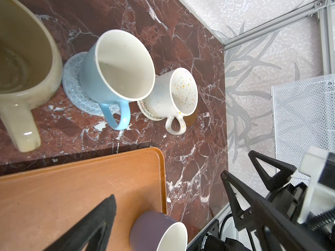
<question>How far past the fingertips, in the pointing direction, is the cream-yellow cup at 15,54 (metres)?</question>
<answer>about 0.133 metres</answer>
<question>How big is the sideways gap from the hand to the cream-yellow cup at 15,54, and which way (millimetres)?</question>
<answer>left 205 millimetres</answer>
